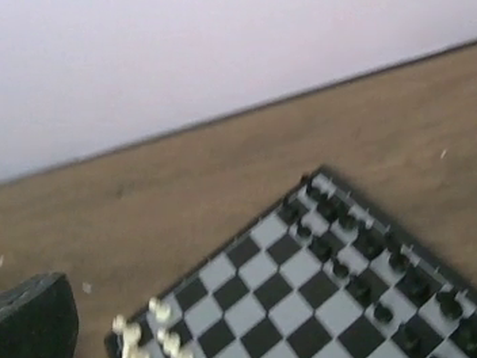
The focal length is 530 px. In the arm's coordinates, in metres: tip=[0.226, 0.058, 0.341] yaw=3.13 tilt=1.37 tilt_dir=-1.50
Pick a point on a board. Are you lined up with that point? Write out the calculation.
Board: at (325, 327)
Spot straight below the gripper: below the image
Error right in the image ≈ -0.110 m
Error up in the image ≈ 0.185 m
Image right, in the arm's axes = (cos(yaw), sin(yaw)) = (cos(3.13), sin(3.13)) = (-1.000, 0.012)
Image up, in the arm's axes = (-sin(yaw), cos(yaw)) = (-0.012, -1.000)
Move = error right × image right + error up × image up = -0.110 × (-1.000, 0.012) + 0.185 × (-0.012, -1.000) = (0.108, -0.186) m
New position = tip + move = (0.226, 0.058) + (0.108, -0.186) = (0.334, -0.128) m
Distance to move = √(0.108² + (-0.186)²) = 0.215 m
Lined up (within 0.02 m)? 0.215 ≥ 0.02, so no
